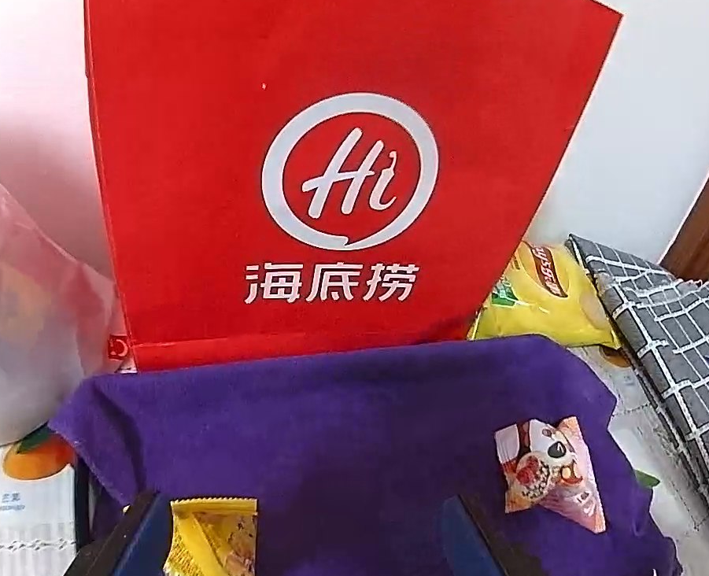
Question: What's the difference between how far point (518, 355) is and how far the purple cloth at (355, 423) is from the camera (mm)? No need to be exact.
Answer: 47 millimeters

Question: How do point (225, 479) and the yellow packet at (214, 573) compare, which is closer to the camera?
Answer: the yellow packet at (214, 573)

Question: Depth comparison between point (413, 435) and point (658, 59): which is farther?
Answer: point (658, 59)

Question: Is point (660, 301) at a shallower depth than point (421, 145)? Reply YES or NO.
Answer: NO

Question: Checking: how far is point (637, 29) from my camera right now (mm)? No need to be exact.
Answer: 348 millimeters

